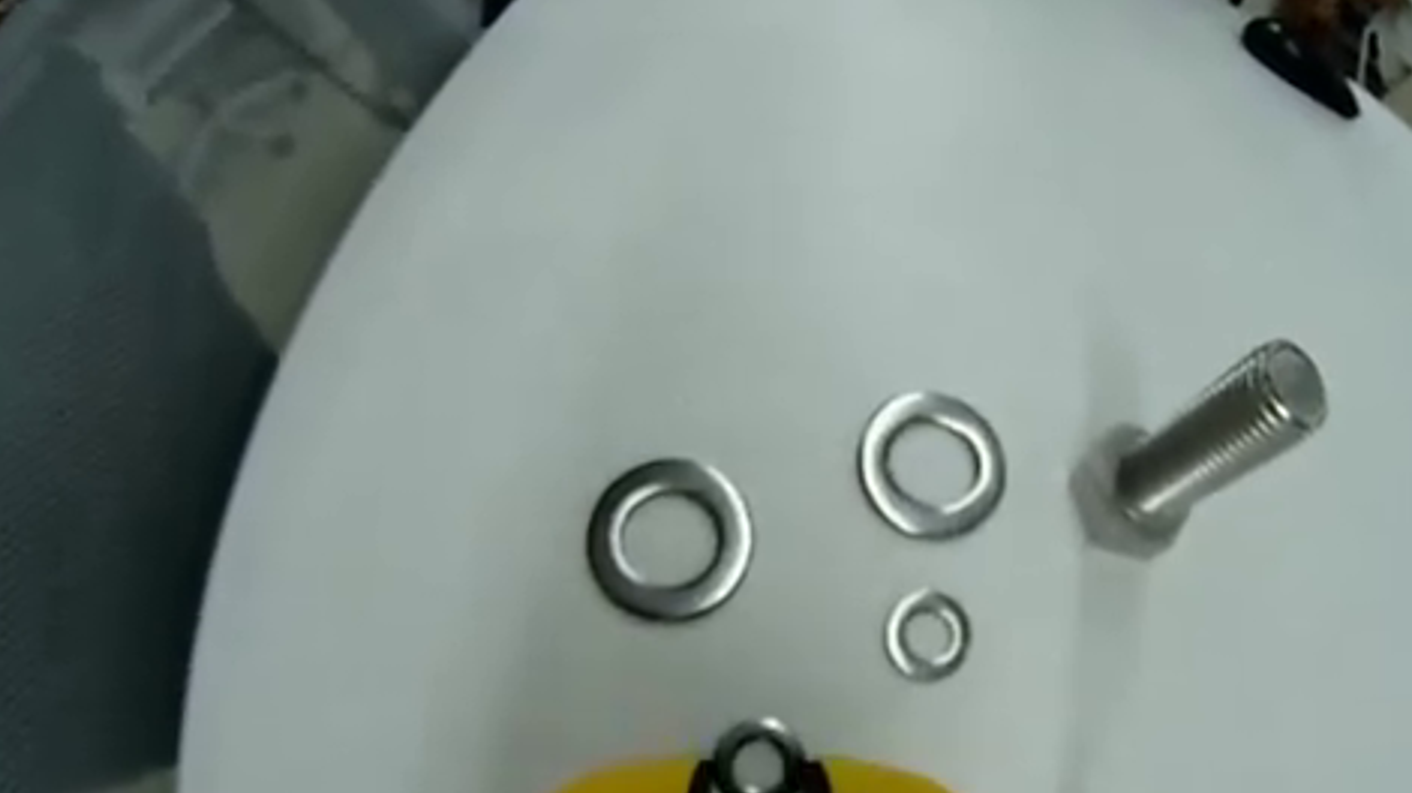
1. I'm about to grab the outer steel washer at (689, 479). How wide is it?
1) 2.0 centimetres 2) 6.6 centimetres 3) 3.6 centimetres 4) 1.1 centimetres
3)
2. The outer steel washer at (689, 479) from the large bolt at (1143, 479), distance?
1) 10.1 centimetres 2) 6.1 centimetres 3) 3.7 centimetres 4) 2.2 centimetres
1)
